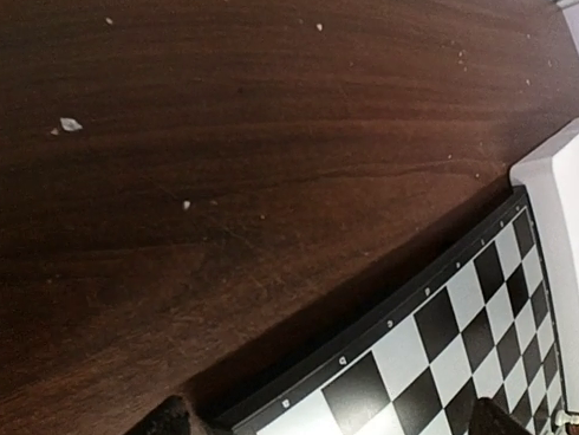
I need the actual distance from point 46,163 to point 225,345, not the on-screen one. (in centimetres) 9.7
Say which is more distant from the camera: point 17,374 or point 166,161. point 166,161
What's the range from the camera to point 225,345 in centimetres? 15.3
